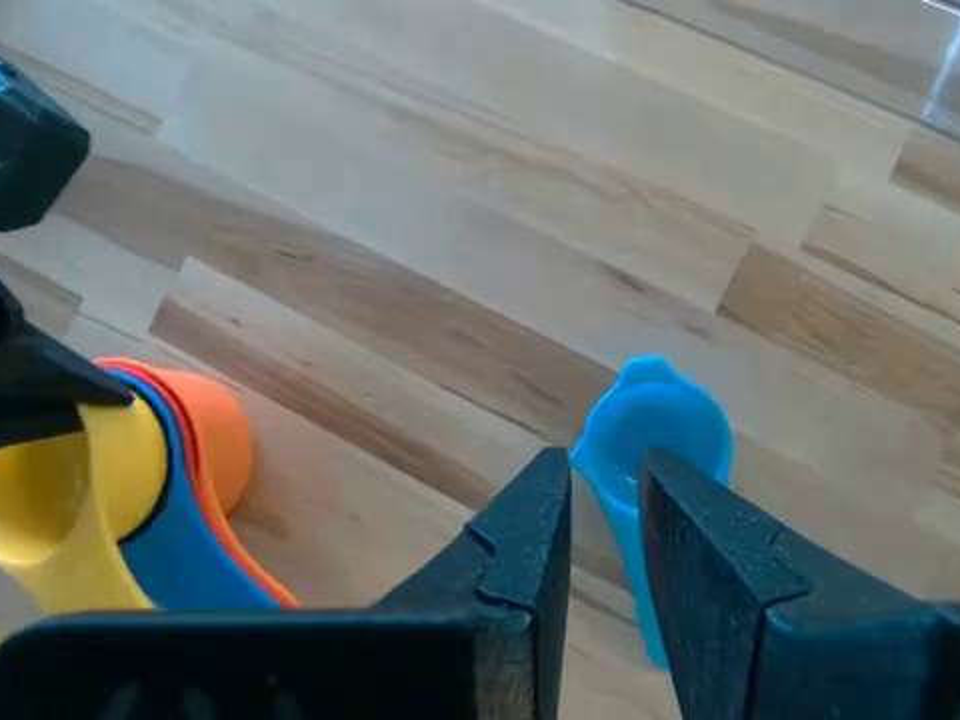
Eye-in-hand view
- fingertip distance (the blue cup near [659, 411]): 16.6 cm
